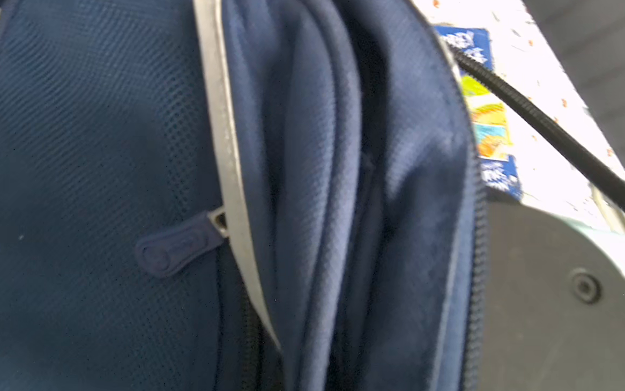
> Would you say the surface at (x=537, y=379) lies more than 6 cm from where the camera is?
Yep
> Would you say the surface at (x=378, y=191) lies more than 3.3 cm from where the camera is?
Yep
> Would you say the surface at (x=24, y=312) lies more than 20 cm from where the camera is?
Nope
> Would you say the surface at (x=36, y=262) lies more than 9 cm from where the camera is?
Yep
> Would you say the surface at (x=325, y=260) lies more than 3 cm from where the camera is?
Yep
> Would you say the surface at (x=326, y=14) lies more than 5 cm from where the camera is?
Yep
